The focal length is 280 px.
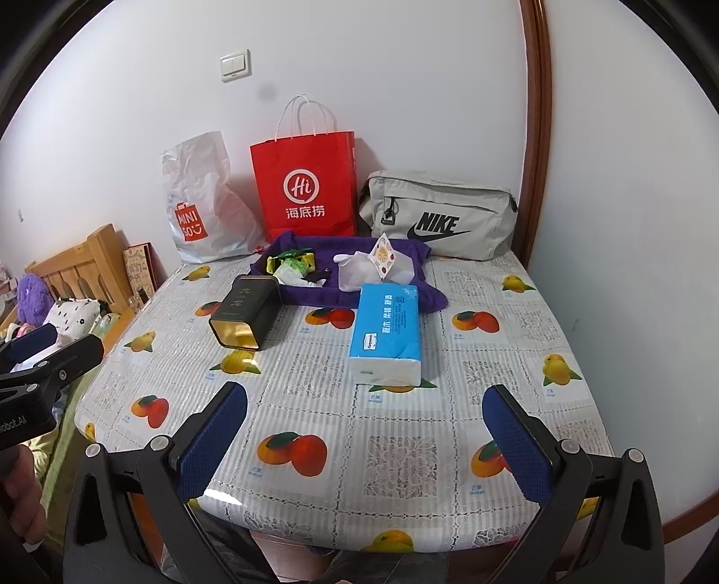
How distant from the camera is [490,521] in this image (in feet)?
0.651

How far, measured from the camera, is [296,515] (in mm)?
218

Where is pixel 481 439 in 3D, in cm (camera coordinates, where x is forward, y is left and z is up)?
(27.8, -13.7, -15.7)

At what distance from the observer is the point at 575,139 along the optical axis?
1.365 feet

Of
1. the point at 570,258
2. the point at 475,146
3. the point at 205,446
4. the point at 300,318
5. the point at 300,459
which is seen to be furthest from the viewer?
the point at 475,146

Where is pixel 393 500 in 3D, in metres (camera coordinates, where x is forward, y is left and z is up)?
(0.231, -0.029, -0.200)

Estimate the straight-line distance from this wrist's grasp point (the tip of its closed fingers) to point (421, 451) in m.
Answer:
0.203

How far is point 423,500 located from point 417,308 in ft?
0.832

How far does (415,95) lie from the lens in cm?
53.8

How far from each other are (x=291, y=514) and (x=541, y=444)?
0.266m

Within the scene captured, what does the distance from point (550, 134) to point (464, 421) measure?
2.402 feet

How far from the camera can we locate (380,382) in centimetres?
34.6

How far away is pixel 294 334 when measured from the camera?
0.435 metres

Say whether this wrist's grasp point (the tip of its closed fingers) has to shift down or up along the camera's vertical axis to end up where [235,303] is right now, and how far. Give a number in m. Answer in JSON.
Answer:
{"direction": "up", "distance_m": 0.039}

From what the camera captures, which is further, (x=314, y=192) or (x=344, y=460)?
(x=314, y=192)

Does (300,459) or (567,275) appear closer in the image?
(300,459)

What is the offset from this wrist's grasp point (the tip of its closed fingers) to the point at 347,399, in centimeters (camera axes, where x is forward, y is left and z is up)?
(20.7, 2.4, -8.2)

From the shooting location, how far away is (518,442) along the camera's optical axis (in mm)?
75

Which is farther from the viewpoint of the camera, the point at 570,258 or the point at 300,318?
the point at 570,258

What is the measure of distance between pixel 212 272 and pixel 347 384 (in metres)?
0.470

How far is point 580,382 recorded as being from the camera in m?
0.317

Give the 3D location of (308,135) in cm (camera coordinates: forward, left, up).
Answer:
(51.6, 12.4, 37.2)

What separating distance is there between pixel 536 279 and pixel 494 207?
11.83 inches

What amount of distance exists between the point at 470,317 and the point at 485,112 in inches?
21.94

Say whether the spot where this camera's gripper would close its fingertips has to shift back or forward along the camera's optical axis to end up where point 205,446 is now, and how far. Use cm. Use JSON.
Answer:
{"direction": "back", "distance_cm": 5.9}

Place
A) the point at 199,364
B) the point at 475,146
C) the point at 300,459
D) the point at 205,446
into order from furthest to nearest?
1. the point at 475,146
2. the point at 199,364
3. the point at 300,459
4. the point at 205,446

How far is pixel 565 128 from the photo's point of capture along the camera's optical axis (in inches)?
17.20
